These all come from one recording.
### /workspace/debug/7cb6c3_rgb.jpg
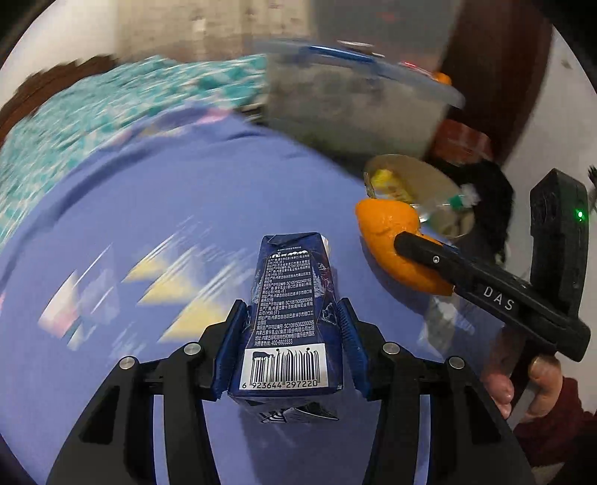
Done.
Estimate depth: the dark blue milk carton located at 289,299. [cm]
Seen from the camera, the dark blue milk carton located at 289,299 lies at a depth of 10.5 cm.
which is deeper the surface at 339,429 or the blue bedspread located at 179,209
Of the two, the surface at 339,429 and the blue bedspread located at 179,209, the farther is the blue bedspread located at 179,209.
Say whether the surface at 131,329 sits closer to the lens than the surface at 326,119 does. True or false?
True
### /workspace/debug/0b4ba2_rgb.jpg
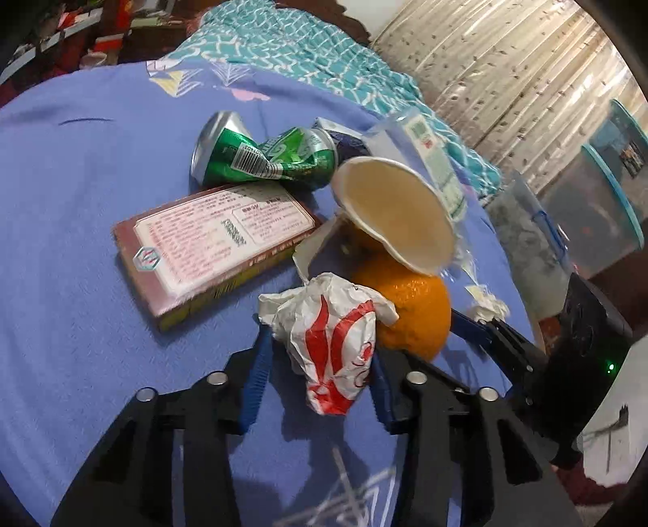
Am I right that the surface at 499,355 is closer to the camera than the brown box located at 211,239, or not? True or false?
False
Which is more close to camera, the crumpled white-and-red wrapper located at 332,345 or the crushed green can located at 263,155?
Of the crumpled white-and-red wrapper located at 332,345 and the crushed green can located at 263,155, the shallower in depth is the crumpled white-and-red wrapper.
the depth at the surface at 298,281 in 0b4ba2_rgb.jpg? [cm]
In camera coordinates, the surface at 298,281 in 0b4ba2_rgb.jpg has a depth of 16.4 cm.
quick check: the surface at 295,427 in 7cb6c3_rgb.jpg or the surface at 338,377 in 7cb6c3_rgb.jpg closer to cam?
In the depth comparison of the surface at 295,427 in 7cb6c3_rgb.jpg and the surface at 338,377 in 7cb6c3_rgb.jpg, the closer one is the surface at 338,377 in 7cb6c3_rgb.jpg.
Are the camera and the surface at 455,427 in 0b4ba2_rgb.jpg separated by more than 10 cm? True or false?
False
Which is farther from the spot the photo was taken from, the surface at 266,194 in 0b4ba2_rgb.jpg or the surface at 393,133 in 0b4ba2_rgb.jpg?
Comparing the surface at 266,194 in 0b4ba2_rgb.jpg with the surface at 393,133 in 0b4ba2_rgb.jpg, the object at greater depth is the surface at 393,133 in 0b4ba2_rgb.jpg.
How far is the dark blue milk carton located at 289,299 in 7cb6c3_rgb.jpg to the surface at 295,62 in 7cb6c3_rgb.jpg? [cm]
The estimated distance from the surface at 295,62 in 7cb6c3_rgb.jpg to the dark blue milk carton located at 289,299 in 7cb6c3_rgb.jpg is 49.3 cm.
